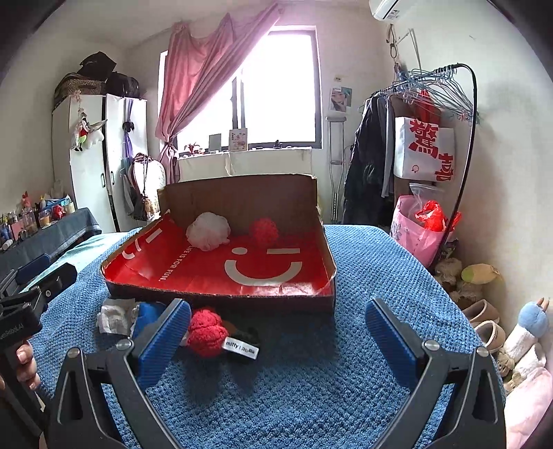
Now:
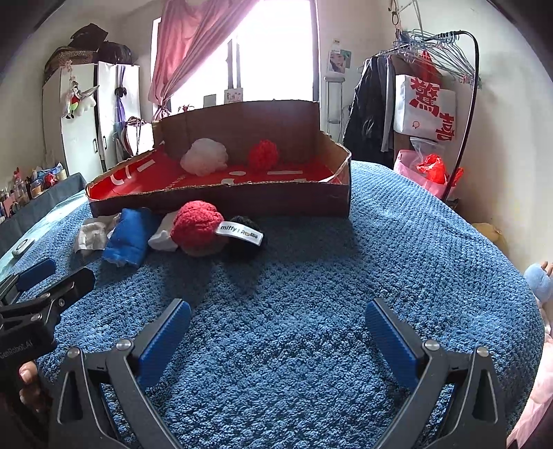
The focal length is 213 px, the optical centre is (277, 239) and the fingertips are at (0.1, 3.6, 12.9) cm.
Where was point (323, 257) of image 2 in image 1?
[305, 361]
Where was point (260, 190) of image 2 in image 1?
[257, 301]
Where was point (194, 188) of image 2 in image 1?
[202, 296]
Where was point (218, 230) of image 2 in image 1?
[224, 346]
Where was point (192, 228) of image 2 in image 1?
[204, 345]
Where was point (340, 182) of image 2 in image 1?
[326, 294]
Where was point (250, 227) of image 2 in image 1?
[249, 343]
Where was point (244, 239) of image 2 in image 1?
[244, 355]
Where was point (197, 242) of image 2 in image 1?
[208, 355]
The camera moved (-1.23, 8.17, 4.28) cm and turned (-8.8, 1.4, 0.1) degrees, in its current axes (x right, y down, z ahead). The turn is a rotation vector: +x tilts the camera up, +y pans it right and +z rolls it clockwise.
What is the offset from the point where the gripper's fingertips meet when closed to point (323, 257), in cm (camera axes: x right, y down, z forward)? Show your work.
Same point in image 1: (305, 361)
Lens distortion: too large to triangulate
Depth by eye: about 16.9 cm
Right of the camera = (x - centre x) * depth / focal length = (323 - 277) * 16.9 / 213 = 3.6 cm
Down from the camera = (y - centre y) * depth / focal length = (257 - 239) * 16.9 / 213 = 1.4 cm
From the fingertips = (right, down, depth) - fingertips = (3.6, 1.4, 16.9) - (0.1, 3.6, 12.9) = (3.5, -2.2, 4.0) cm
Between the fingers? no
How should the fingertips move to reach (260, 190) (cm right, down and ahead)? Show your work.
Same point in image 1: (257, 301)
Lens distortion: small
Corrected for the turn = (257, 301) rotated by (8.8, -1.4, -0.1) degrees = (253, 267)
Shift in y = 267 - 190 = 77 px
Pixels from centre = 267 - 239 = 28 px
Depth = (focal length * move down - pixels from centre * move ahead) / shift = (213 * 8.17 - 28 * 4.28) / 77 = (1740.21 - 119.84) / 77 = 1620.37 / 77 = 21.0 cm
Right of the camera: about -1.7 cm
Down from the camera: about -5.0 cm
From the fingertips = (right, down, depth) - fingertips = (-1.7, -5.0, 21.0) - (0.1, 3.6, 12.9) = (-1.8, -8.6, 8.1) cm
Between the fingers? no
